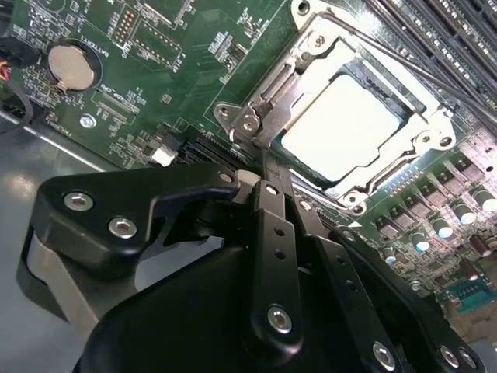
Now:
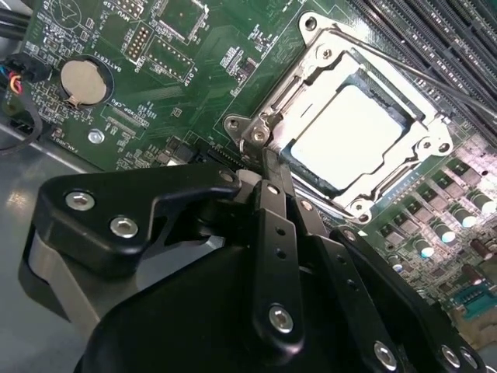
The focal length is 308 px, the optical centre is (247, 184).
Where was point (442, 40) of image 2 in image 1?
[447, 26]
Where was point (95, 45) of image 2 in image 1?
[82, 29]
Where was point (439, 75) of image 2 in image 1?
[442, 65]
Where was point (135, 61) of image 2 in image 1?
[122, 45]
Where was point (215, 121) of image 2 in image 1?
[205, 108]
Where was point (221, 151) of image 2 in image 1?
[212, 139]
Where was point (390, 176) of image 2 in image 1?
[387, 169]
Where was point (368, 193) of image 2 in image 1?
[363, 185]
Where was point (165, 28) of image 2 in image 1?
[150, 11]
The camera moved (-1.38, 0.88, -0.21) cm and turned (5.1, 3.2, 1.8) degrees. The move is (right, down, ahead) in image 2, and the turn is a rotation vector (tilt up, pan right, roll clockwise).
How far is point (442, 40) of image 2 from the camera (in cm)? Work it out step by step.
In image 1: (447, 26)
Lens distortion: small
Without the rotation = (447, 26) rotated by (-5.1, -3.2, -1.8) degrees = (412, 58)
Shift in x = 412 - 442 = -30 px
Pixels from centre = 412 - 247 = 165 px
Depth = (focal length × move right - pixels from centre × move ahead) / shift = (308 × (-1.38) - 165 × (-0.21)) / (-30) = (-425.04 - (-34.65)) / (-30) = -390.39 / (-30) = 13.0 cm
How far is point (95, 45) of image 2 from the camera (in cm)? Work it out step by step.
In image 1: (82, 29)
Lens distortion: small
Without the rotation = (82, 29) rotated by (-5.1, -3.2, -1.8) degrees = (62, 63)
Shift in x = 62 - 95 = -33 px
Pixels from centre = 62 - 247 = -185 px
Depth = (focal length × move right - pixels from centre × move ahead) / shift = (308 × (-1.38) - (-185) × (-0.21)) / (-33) = (-425.04 - 38.85) / (-33) = -463.89 / (-33) = 14.1 cm
